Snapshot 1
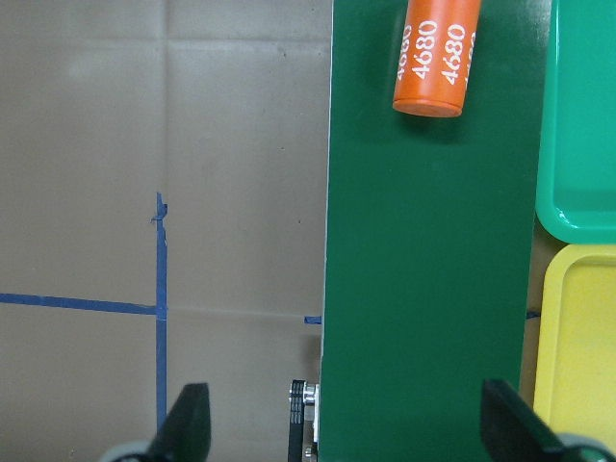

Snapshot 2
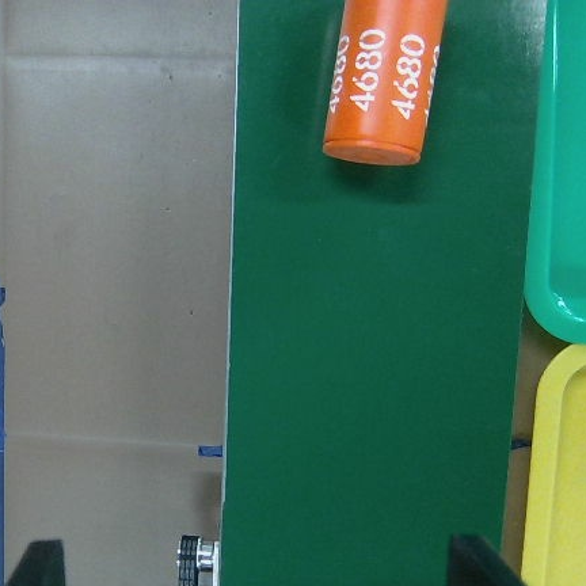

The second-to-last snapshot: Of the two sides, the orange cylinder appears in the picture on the right.
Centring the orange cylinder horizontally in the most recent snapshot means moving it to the left.
